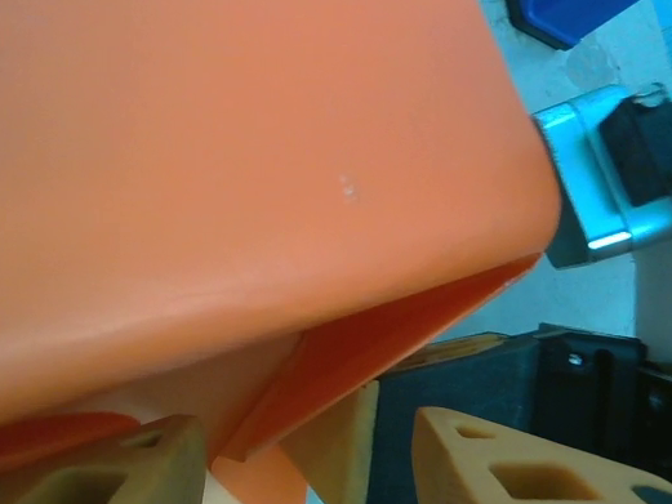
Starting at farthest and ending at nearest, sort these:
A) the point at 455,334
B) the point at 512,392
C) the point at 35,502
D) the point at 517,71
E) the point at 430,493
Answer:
the point at 517,71, the point at 455,334, the point at 512,392, the point at 430,493, the point at 35,502

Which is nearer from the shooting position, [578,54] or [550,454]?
[550,454]

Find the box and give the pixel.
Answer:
(196, 388)

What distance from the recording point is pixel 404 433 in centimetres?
11.3

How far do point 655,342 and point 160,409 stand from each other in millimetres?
115

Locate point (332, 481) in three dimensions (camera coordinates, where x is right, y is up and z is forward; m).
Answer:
(-0.001, -0.054, 0.119)

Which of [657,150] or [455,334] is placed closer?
[657,150]

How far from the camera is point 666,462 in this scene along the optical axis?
10.4cm

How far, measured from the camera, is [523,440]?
79mm

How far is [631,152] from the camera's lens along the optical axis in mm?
116

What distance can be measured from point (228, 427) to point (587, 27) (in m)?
0.307

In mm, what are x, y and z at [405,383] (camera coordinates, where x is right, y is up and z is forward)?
(15, -29, 113)

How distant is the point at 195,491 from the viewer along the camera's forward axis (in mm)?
87

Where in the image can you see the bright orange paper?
[176,137]

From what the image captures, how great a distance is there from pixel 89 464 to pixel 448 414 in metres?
0.058

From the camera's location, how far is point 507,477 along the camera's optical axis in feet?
0.241

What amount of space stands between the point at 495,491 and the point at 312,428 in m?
0.070

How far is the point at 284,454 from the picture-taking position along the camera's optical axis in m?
0.140

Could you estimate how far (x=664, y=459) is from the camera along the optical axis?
0.342ft
